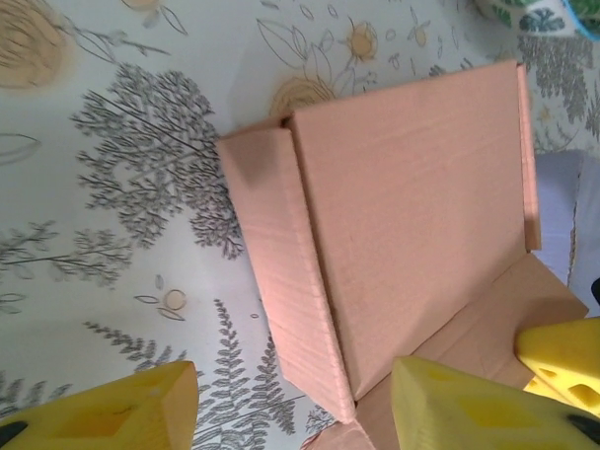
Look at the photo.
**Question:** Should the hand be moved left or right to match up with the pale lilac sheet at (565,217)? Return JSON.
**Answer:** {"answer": "right"}

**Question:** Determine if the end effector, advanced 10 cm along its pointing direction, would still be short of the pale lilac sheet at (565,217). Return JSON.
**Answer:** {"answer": true}

